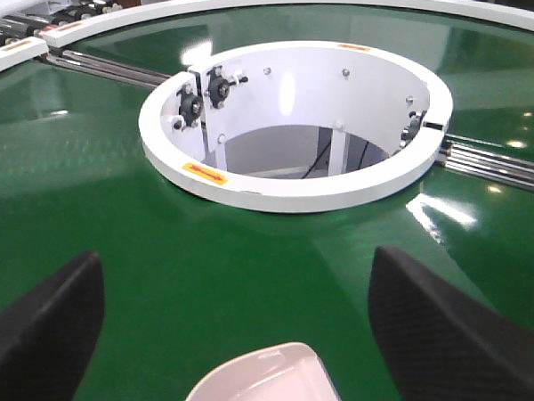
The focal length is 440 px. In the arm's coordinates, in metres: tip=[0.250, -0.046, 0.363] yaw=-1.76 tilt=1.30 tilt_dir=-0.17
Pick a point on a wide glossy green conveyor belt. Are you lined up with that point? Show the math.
Wide glossy green conveyor belt: pixel (212, 282)
Spot straight below the gripper: below the image
Offset right in the image ≈ -0.045 m
Offset up in the image ≈ 0.274 m
Image right, in the arm's axes = (cos(yaw), sin(yaw)) = (cos(-1.76), sin(-1.76)) = (-0.188, -0.982)
Image up, in the arm's axes = (-sin(yaw), cos(yaw)) = (0.982, -0.188)
Move = offset right * image right + offset up * image up = -0.045 * (-0.188, -0.982) + 0.274 * (0.982, -0.188) = (0.278, -0.007) m
Goal = tip + move = (0.250, -0.046) + (0.278, -0.007) = (0.528, -0.053) m
Distance to move = sqrt(0.278^2 + (-0.007)^2) = 0.278 m
Lined up (within 0.02 m)? 0.278 >= 0.02, so no
